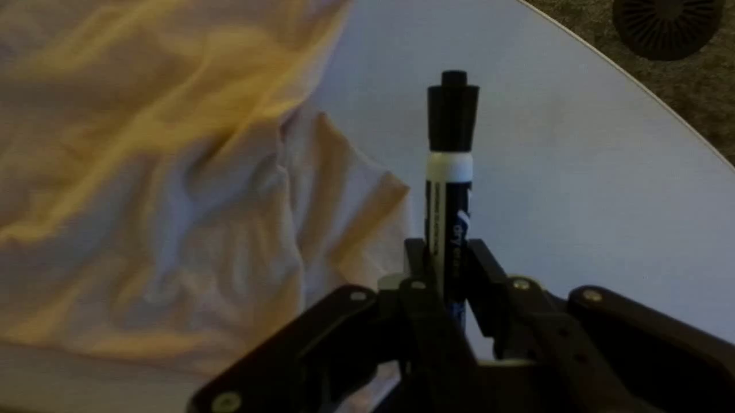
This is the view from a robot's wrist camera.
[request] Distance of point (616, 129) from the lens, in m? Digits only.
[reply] 0.241
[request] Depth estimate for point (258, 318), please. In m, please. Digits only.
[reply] 0.264
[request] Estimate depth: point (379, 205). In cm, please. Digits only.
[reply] 25.6
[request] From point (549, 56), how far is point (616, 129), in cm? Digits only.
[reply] 5.7
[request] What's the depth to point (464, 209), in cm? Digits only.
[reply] 15.1
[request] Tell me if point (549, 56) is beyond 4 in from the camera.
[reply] yes
